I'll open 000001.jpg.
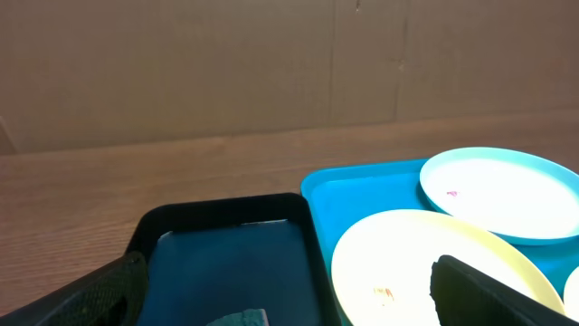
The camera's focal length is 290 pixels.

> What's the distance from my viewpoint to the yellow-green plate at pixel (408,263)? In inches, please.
The yellow-green plate at pixel (408,263) sits about 11.8 in away.
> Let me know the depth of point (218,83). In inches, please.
Maybe 22.5 in.
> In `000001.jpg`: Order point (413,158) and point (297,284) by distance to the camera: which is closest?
That's point (297,284).
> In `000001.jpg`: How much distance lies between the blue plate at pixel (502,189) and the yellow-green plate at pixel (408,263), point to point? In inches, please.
Just about 7.8 in.
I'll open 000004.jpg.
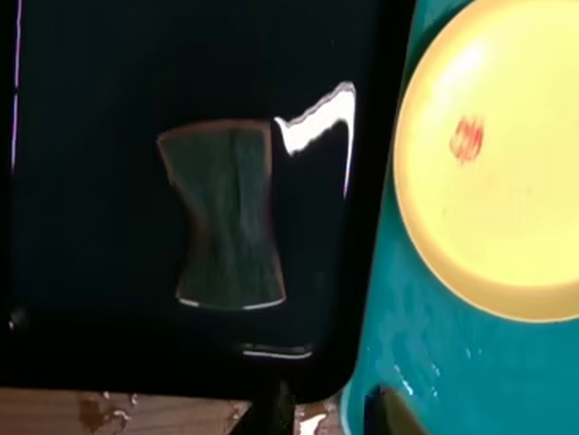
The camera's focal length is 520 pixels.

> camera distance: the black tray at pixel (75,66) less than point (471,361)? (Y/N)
Y.
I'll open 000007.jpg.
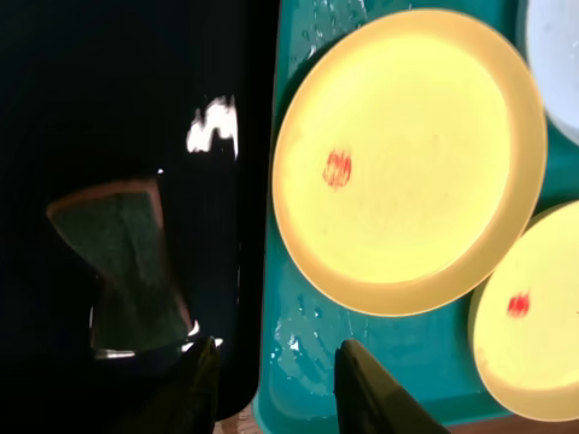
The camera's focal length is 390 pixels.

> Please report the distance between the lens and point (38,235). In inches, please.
Close to 8.2 in.
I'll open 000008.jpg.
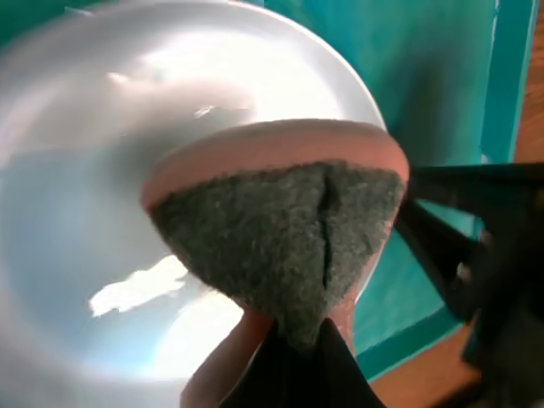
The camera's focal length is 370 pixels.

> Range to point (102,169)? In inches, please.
6.1 in.
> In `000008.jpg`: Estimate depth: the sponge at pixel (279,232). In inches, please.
Depth: 3.6 in.
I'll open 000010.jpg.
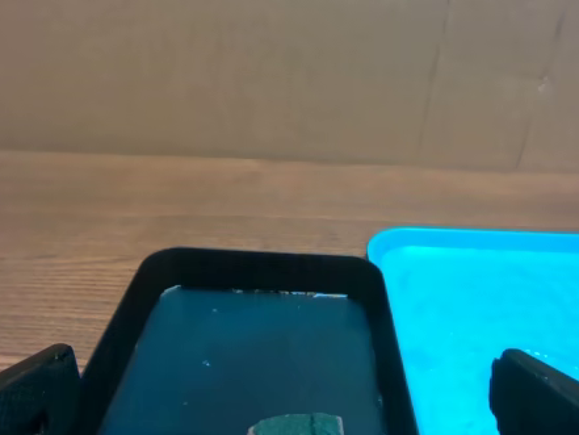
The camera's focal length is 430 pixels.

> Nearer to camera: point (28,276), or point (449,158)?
I'd say point (28,276).
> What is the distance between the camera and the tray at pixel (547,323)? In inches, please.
About 13.4 in from the camera.
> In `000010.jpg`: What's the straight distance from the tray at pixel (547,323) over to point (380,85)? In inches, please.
approx 14.0 in
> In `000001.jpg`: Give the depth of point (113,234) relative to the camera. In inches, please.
Roughly 14.2 in.
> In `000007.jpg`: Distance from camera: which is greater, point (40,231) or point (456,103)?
Farther: point (456,103)
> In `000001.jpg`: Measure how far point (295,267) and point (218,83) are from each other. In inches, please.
I'd say 15.9 in.
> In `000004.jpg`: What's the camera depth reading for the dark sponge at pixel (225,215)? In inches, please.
Somewhere near 9.9 in.
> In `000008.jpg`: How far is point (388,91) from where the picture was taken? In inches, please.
About 7.4 in from the camera.
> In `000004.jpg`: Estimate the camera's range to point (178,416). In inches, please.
It's roughly 11.6 in from the lens.
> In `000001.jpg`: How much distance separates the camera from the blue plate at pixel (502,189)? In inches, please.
Approximately 15.3 in.
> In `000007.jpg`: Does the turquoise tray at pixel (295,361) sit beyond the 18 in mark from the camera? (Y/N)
N.
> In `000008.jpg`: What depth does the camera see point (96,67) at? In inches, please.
About 5.5 in from the camera.
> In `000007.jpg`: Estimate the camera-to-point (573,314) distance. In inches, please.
Point (573,314) sits about 13.0 in away.
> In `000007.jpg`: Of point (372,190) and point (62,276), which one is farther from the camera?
Farther: point (372,190)
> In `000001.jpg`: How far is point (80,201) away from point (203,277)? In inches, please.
That's roughly 10.3 in.
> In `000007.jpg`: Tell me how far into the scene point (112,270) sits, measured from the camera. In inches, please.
It's roughly 7.9 in from the lens.
